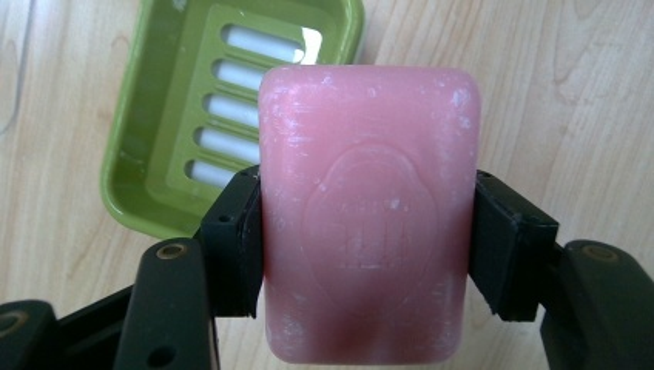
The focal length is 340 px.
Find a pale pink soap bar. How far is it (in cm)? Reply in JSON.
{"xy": [369, 134], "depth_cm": 7.2}
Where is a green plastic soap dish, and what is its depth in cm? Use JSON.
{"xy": [210, 42], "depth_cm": 16.0}
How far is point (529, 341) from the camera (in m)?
0.172
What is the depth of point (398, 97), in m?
0.071
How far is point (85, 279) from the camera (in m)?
0.194
